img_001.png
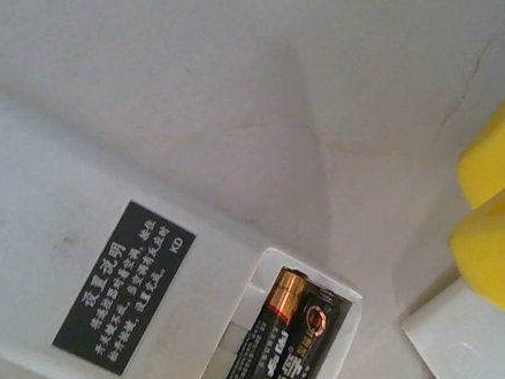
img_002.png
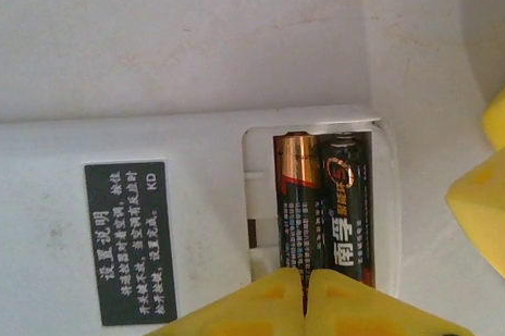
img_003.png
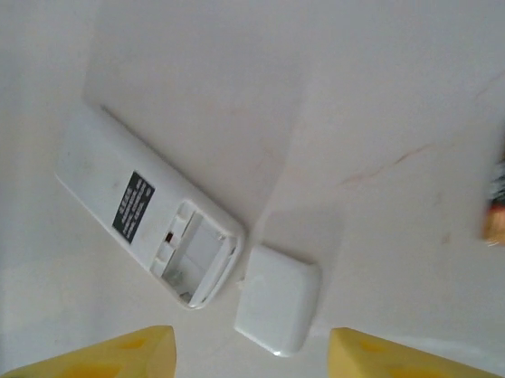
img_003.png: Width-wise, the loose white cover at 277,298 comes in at 3.6 cm.
